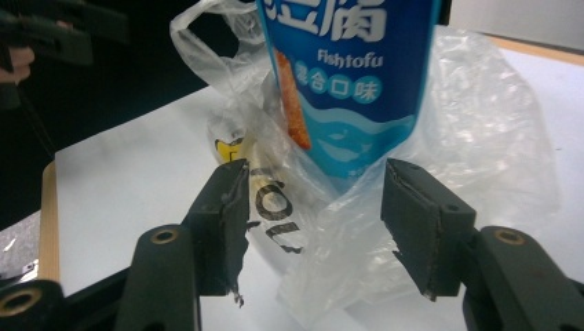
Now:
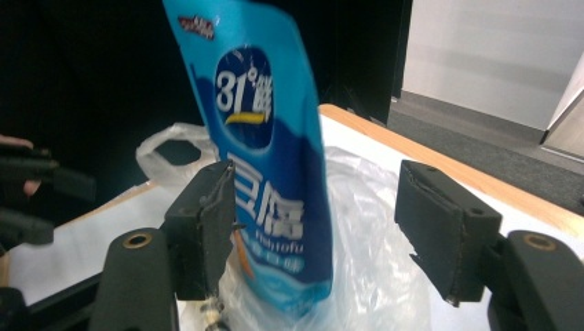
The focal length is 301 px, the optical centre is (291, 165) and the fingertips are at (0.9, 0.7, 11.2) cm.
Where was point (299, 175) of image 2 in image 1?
out of view
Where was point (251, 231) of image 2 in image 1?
[311, 55]
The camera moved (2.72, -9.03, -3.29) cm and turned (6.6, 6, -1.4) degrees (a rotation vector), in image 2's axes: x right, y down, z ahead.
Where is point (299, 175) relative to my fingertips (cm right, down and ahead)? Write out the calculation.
Match in image 1: out of view, so can't triangulate
Estimated depth: about 17.8 cm
Right of the camera = (x - centre x) * depth / focal length = (299 - 291) * 17.8 / 301 = 0.5 cm
Down from the camera = (y - centre y) * depth / focal length = (175 - 165) * 17.8 / 301 = 0.6 cm
From the fingertips = (right, down, depth) - fingertips = (0.5, 0.6, 17.8) - (0.9, 0.7, 11.2) = (-0.4, -0.1, 6.6) cm
Would the fingertips close on that exact spot? no
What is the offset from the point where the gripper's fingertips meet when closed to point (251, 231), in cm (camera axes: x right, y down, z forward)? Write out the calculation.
Match in image 1: (311, 55)
Lens distortion: small
Without the rotation = (311, 55) rotated by (-6.6, -6, 1.4) degrees = (281, 93)
Parallax in y = 93 - 231 = -138 px
Pixels from centre = 93 - 165 = -72 px
Depth = (focal length * move down - pixels from centre * move ahead) / parallax = (301 * (-9.03) - (-72) * (-3.29)) / (-138) = (-2718.03 - 236.88) / (-138) = -2954.91 / (-138) = 21.4 cm
Right of the camera = (x - centre x) * depth / focal length = (251 - 291) * 21.4 / 301 = -2.8 cm
Down from the camera = (y - centre y) * depth / focal length = (231 - 165) * 21.4 / 301 = 4.7 cm
From the fingertips = (right, down, depth) - fingertips = (-2.8, 4.7, 21.4) - (0.9, 0.7, 11.2) = (-3.7, 4.0, 10.2) cm
Would the fingertips close on that exact spot? no
